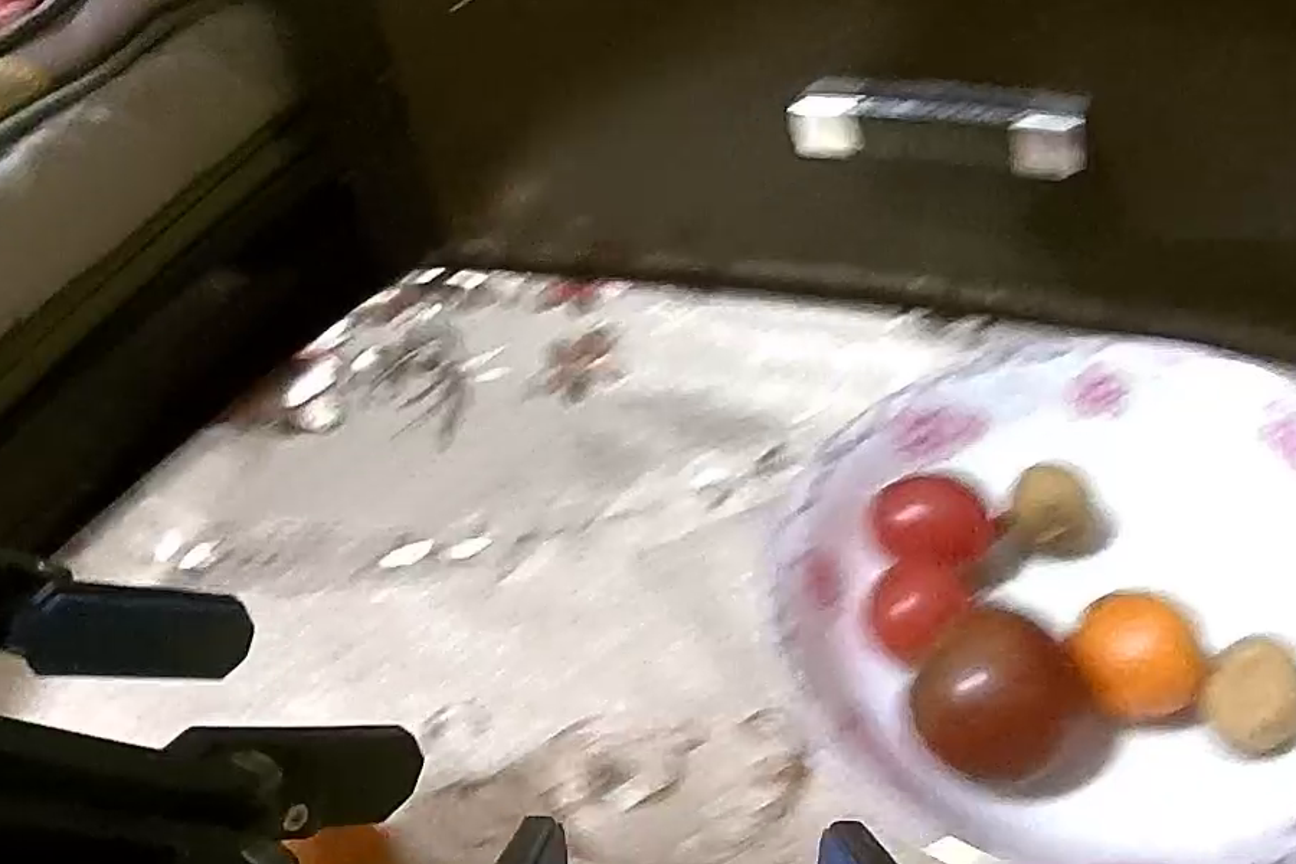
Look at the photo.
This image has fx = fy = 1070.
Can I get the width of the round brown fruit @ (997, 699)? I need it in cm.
I'd put it at 3.8 centimeters.
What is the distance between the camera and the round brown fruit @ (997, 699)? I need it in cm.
Maybe 22.0 centimeters.
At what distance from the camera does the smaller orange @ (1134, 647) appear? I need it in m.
The depth is 0.229 meters.
